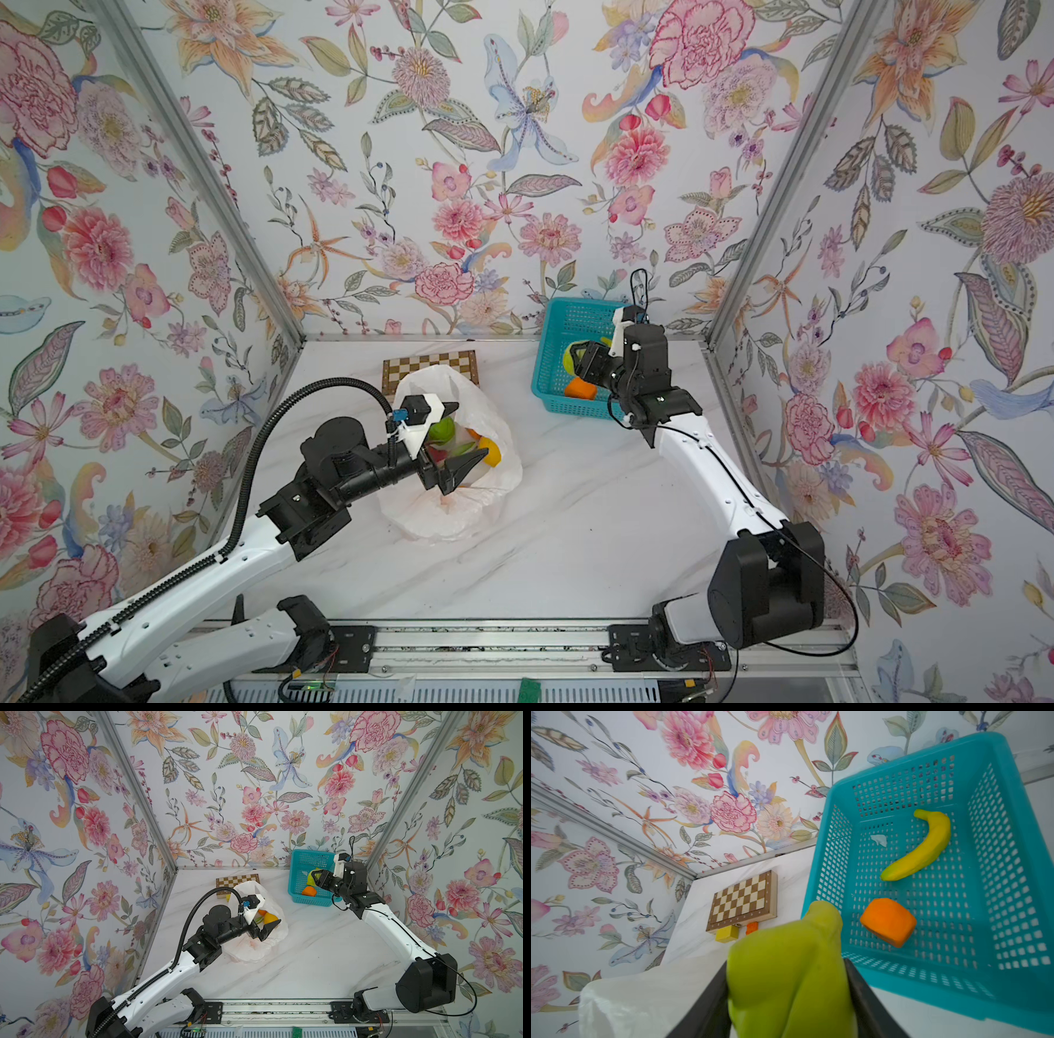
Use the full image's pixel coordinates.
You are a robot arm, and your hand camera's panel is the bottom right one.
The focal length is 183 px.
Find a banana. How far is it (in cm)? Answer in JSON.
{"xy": [927, 852], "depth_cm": 30.5}
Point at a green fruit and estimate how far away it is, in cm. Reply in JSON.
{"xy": [786, 965], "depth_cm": 7.0}
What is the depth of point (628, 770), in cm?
45.4
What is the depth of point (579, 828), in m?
0.59
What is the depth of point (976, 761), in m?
0.28
